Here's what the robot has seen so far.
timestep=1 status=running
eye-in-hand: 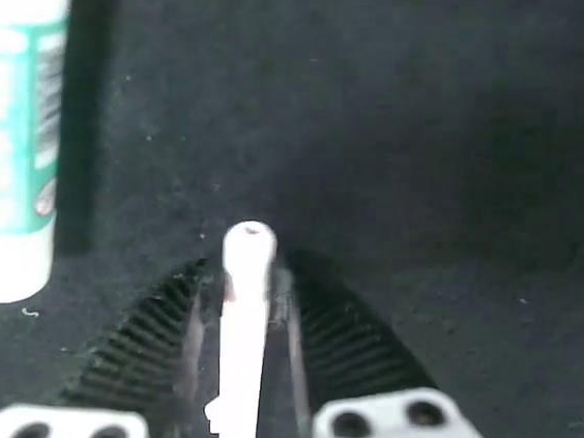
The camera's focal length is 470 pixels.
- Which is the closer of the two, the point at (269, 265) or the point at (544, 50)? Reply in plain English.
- Closer: the point at (544, 50)
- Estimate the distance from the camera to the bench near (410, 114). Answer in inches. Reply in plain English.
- It's roughly 3.9 inches from the lens.
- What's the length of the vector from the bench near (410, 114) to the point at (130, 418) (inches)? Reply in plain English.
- approx 3.1 inches
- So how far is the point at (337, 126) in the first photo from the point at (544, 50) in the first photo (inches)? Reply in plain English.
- Close to 1.6 inches.
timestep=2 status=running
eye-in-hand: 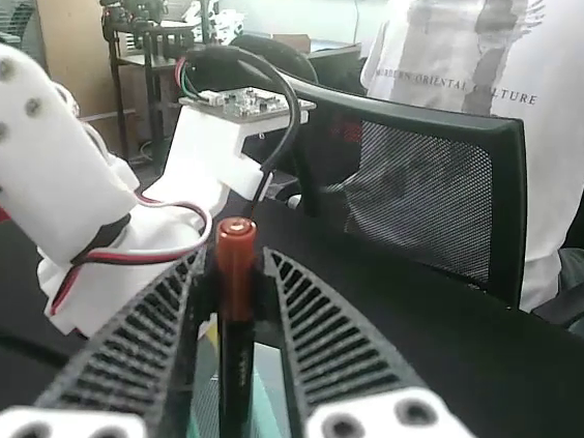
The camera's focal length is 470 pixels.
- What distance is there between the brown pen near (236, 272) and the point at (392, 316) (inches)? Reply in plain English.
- Around 14.6 inches, point to point.
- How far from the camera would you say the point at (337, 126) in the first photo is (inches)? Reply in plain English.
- I'd estimate 4.0 inches.
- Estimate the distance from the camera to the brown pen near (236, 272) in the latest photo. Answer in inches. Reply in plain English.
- Depth: 5.0 inches.
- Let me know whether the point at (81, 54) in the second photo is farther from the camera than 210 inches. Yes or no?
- no
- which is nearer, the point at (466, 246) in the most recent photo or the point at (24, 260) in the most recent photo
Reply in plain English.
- Going with the point at (24, 260) in the most recent photo.
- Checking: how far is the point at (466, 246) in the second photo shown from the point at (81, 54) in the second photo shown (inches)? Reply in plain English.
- roughly 84.7 inches
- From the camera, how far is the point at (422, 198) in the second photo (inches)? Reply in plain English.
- Somewhere near 25.0 inches.
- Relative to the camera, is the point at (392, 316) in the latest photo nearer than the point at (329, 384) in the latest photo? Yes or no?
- no
